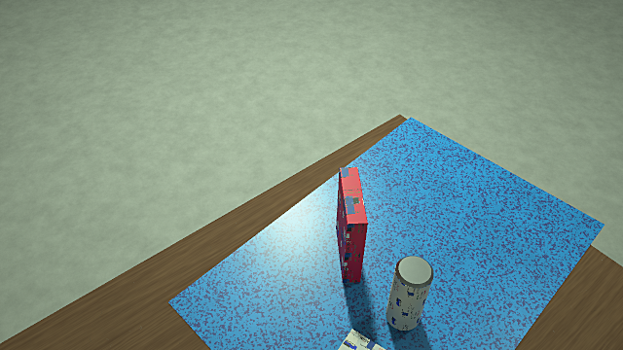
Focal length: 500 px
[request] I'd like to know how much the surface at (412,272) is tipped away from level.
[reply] 0 degrees
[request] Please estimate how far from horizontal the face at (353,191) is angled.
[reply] 0 degrees
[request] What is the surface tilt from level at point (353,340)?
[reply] 0 degrees
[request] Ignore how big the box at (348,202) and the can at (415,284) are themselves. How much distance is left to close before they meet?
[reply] 6 cm
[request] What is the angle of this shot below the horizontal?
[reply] 46 degrees
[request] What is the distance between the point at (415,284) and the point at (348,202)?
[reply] 15 cm
